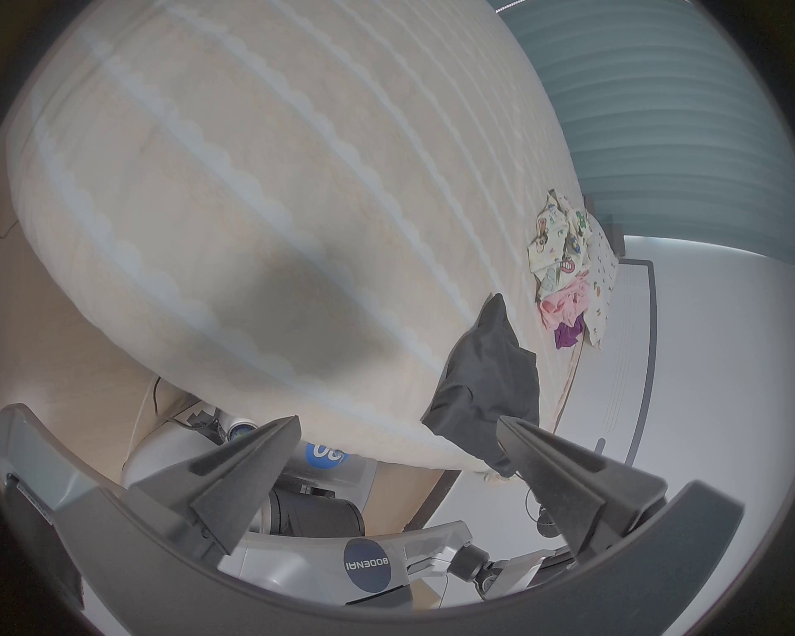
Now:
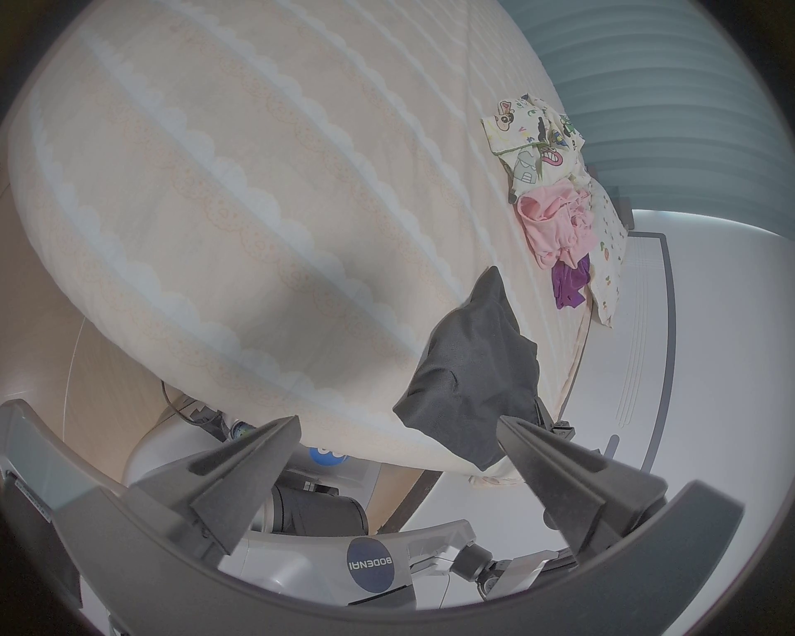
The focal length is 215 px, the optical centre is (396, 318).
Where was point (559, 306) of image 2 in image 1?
[558, 347]
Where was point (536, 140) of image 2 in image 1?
[560, 259]
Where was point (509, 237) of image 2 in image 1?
[532, 326]
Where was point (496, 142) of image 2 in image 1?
[534, 265]
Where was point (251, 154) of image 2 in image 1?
[443, 348]
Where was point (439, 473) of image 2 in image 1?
[455, 473]
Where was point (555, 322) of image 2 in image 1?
[554, 357]
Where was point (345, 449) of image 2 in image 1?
[451, 467]
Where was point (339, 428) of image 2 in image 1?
[454, 457]
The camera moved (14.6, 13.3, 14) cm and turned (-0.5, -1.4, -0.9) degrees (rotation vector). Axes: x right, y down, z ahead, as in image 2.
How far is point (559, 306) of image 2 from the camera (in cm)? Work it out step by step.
Same point in image 1: (558, 347)
Lens distortion: too large to triangulate
Estimated depth ≈ 46.5 cm
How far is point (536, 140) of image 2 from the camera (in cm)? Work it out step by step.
Same point in image 1: (560, 259)
Lens distortion: too large to triangulate
Estimated depth ≈ 21.5 cm
